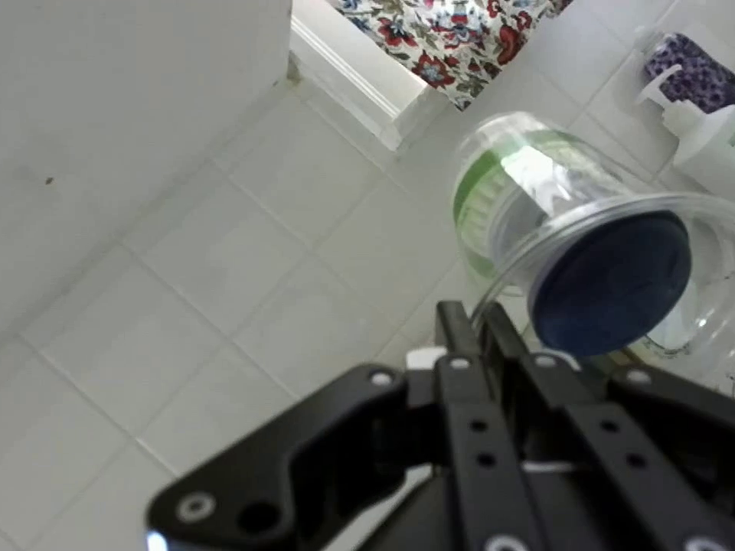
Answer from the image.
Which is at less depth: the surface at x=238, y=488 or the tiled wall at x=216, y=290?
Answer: the surface at x=238, y=488
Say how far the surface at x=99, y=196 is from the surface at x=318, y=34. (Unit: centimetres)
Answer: 28.6 centimetres
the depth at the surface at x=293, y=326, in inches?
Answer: 20.3 inches
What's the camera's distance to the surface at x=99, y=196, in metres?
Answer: 0.418 metres
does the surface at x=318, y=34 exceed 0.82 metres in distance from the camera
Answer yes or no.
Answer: no
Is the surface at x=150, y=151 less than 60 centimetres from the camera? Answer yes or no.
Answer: yes
